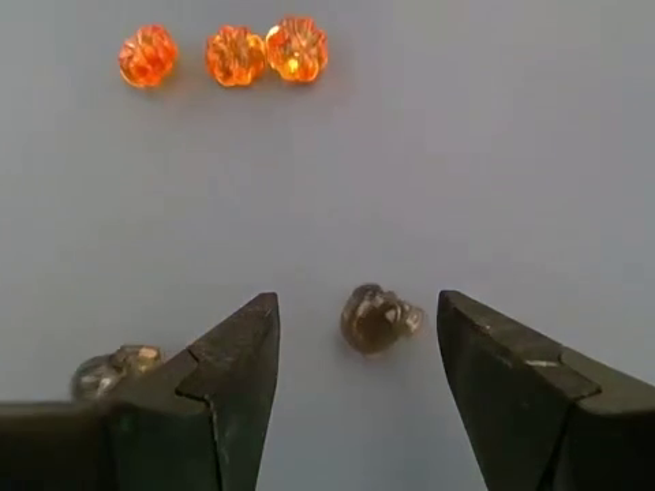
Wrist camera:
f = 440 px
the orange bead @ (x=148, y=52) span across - 2 cm.
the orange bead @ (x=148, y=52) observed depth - 16 cm.
